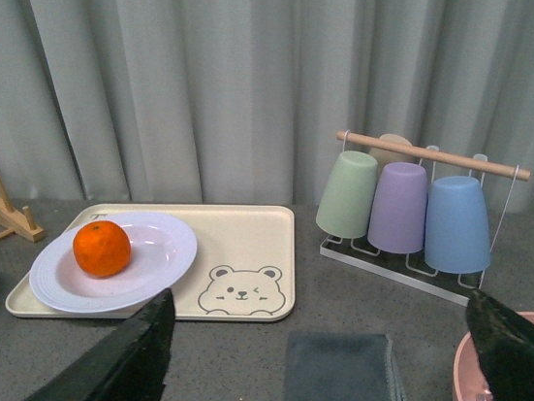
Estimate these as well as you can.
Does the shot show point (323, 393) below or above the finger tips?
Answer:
below
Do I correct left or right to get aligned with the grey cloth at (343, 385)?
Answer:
right
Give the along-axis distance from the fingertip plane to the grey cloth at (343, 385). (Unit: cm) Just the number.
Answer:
18
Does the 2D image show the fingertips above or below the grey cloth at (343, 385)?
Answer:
above
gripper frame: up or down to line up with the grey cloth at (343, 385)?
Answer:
down
